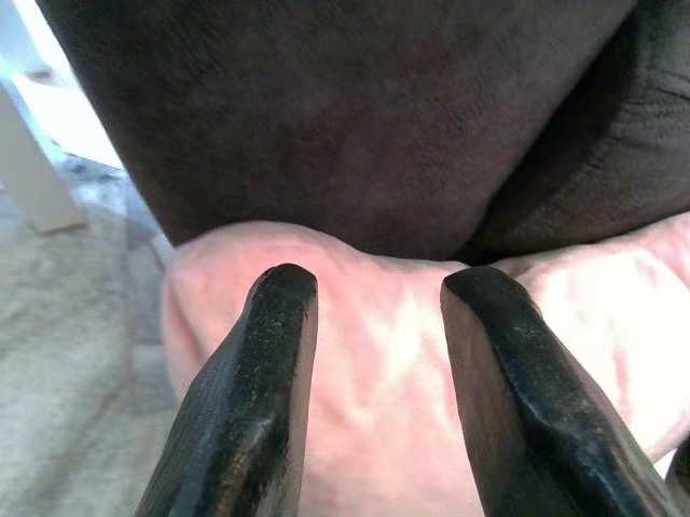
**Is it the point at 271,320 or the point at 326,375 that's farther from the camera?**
The point at 326,375

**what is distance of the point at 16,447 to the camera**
~407 mm

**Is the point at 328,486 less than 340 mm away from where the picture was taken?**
Yes

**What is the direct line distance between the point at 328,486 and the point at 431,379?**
~69 mm

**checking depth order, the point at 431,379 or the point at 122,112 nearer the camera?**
The point at 122,112

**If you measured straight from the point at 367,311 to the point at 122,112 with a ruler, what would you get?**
~129 mm

